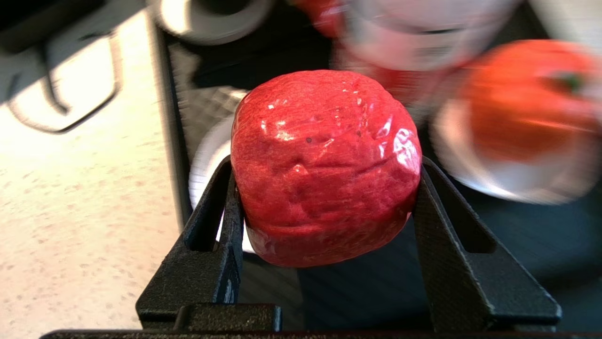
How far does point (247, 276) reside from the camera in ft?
0.706

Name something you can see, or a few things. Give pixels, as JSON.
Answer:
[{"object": "counter", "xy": [70, 197]}]

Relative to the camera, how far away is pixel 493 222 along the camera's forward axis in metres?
0.212

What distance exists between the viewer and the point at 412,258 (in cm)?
21.3
